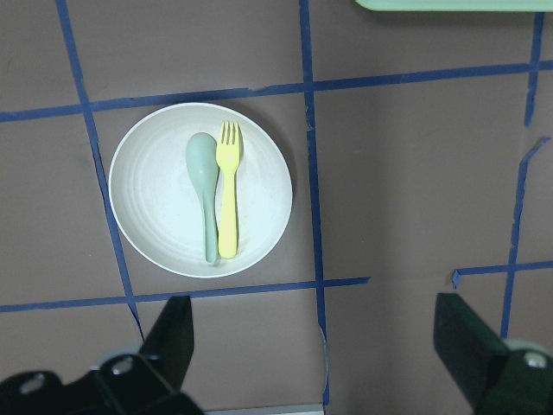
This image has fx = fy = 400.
Question: Figure out whether pixel (505,233) or pixel (118,360) is nearer the camera.
Answer: Pixel (118,360)

Question: depth of pixel (480,336)
Answer: Approx. 11 cm

Question: In the actual world, pixel (480,336) is how far from pixel (212,119)?
Answer: Approx. 37 cm

Question: What is the direct line distance between pixel (118,360) and pixel (505,233)?
Answer: Approx. 49 cm

Question: How far does pixel (364,327) sit from pixel (73,286)?
Answer: Approx. 37 cm

Question: Give the depth of pixel (304,98) relative to the camera.
Answer: Approx. 43 cm

Question: In this photo, does pixel (212,119) lie less than 60 cm from the point the shot was taken from? Yes or no?
Answer: Yes

